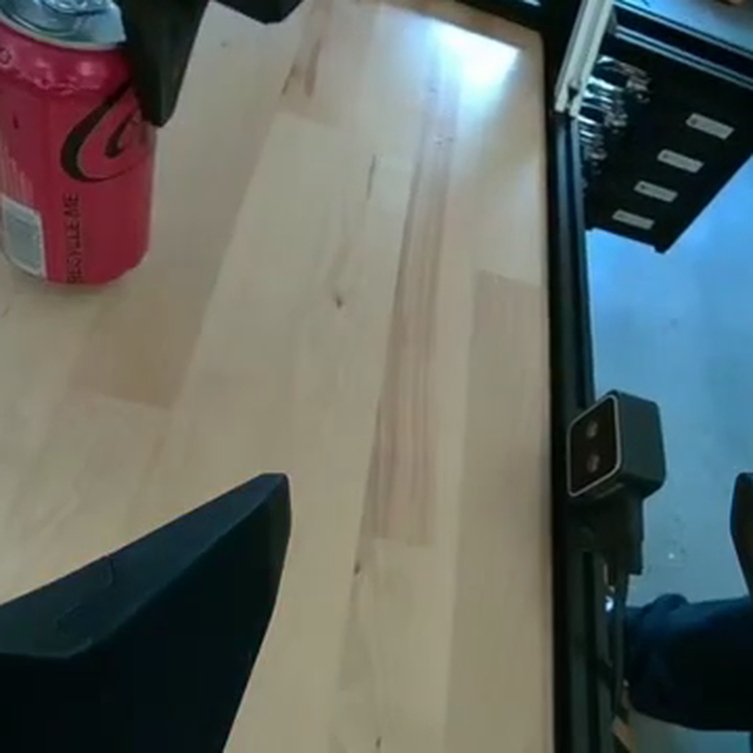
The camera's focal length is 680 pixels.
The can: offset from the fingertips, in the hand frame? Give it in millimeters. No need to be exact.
146 mm to the left, then 58 mm up, then 162 mm forward
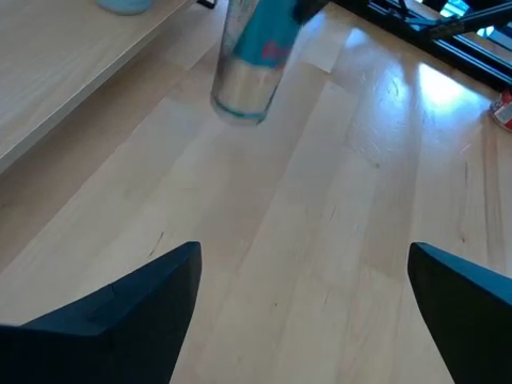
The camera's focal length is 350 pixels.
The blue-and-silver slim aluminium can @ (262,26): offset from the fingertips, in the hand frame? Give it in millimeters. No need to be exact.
17 mm to the left, then 83 mm up, then 155 mm forward
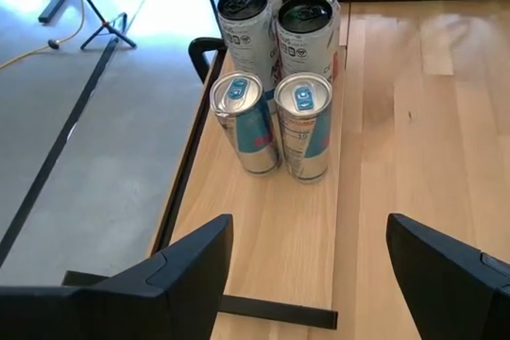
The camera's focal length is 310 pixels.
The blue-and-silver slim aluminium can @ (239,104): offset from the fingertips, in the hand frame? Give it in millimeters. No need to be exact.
47 mm to the left, then 19 mm up, then 194 mm forward
